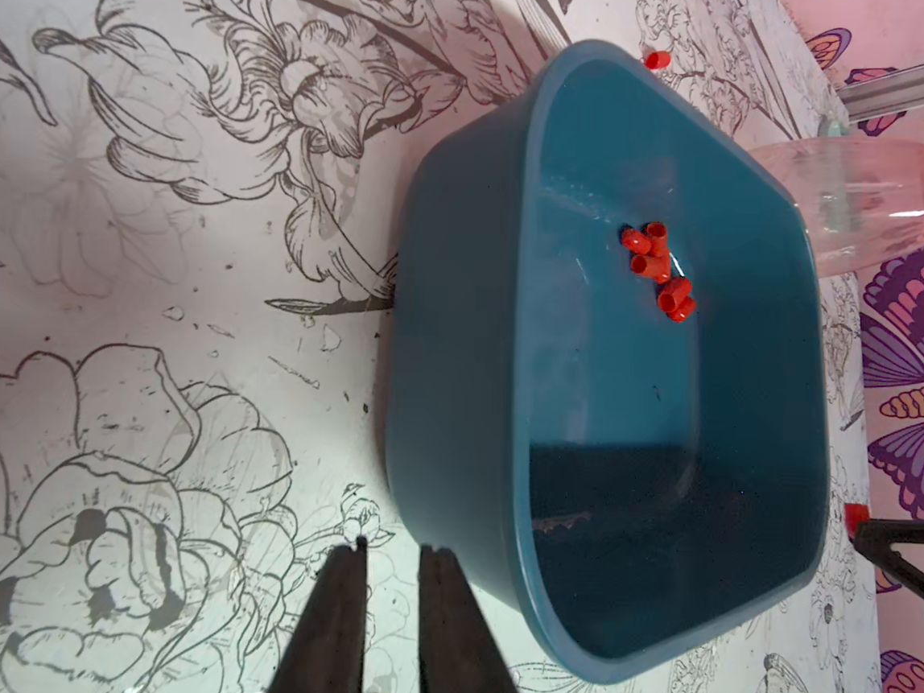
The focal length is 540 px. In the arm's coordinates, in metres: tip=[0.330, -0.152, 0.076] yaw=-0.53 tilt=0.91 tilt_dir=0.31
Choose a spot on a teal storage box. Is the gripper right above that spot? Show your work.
Teal storage box: pixel (453, 314)
Going straight down, the gripper lands at: (234, 504)
Error right in the picture ~ 0.041 m
Error up in the picture ~ 0.047 m
Picture right, in the arm's axes = (cos(yaw), sin(yaw)) = (cos(-0.53), sin(-0.53)) = (0.863, -0.506)
Picture up, in the arm's axes = (-sin(yaw), cos(yaw)) = (0.506, 0.863)
Move = error right * picture right + error up * picture up = 0.041 * (0.863, -0.506) + 0.047 * (0.506, 0.863) = (0.059, 0.020) m
Target = tip + move = (0.330, -0.152) + (0.059, 0.020) = (0.389, -0.132) m
Length of the move = sqrt(0.059**2 + 0.020**2) = 0.062 m
Lined up (within 0.02 m)? 0.062 >= 0.02, so no
